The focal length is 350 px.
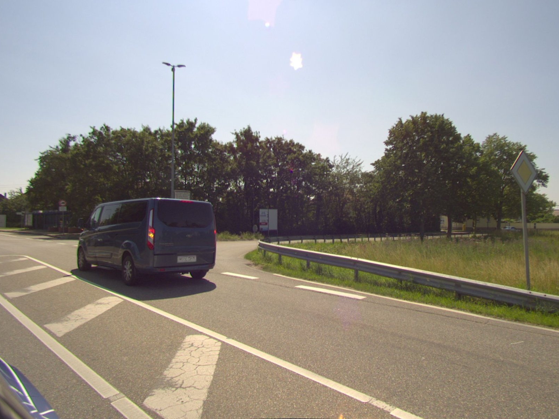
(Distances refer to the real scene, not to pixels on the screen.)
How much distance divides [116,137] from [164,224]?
3011cm

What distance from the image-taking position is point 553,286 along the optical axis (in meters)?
10.1

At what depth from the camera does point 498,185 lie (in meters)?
39.6

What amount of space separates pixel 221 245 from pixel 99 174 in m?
30.3

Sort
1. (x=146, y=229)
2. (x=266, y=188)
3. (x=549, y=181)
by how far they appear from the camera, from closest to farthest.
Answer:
(x=146, y=229) → (x=266, y=188) → (x=549, y=181)

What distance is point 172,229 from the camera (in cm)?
685

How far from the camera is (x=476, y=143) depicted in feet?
140

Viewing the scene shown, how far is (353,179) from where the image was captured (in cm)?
5148

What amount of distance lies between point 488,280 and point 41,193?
55.0 metres

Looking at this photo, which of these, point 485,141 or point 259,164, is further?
point 485,141

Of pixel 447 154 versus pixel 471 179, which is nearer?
pixel 447 154

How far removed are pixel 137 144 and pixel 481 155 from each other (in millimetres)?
39857

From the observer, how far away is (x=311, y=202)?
47.5 m

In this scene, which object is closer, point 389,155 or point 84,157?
point 84,157

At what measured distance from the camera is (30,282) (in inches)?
331

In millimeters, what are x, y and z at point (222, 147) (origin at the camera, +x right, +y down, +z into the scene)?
(-6350, -6795, 39594)

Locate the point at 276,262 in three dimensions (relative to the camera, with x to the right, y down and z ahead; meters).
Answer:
(-0.09, 1.79, 12.08)

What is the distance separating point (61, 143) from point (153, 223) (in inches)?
1753

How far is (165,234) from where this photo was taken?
685 cm

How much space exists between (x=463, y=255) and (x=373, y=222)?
3496 centimetres

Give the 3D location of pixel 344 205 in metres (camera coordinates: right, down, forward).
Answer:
(9.48, -0.54, 50.51)

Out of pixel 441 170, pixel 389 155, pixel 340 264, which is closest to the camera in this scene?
pixel 340 264

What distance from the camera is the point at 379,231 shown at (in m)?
60.3
